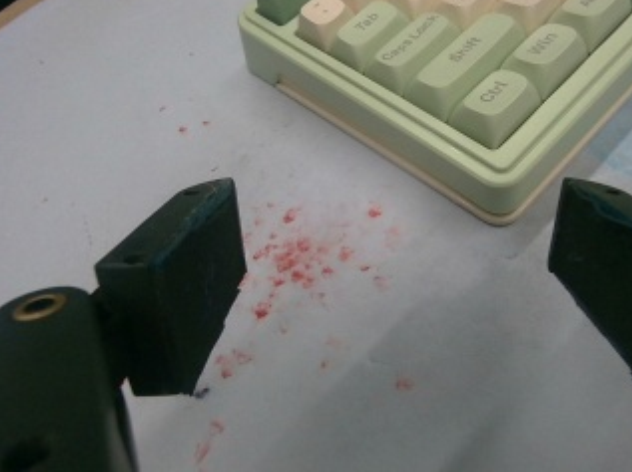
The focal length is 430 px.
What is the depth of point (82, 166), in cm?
20.4
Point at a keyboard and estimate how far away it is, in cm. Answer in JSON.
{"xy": [475, 82], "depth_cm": 13.3}
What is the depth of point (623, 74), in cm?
13.3
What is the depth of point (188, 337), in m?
0.078
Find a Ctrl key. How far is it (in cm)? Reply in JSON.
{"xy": [497, 108], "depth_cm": 12.2}
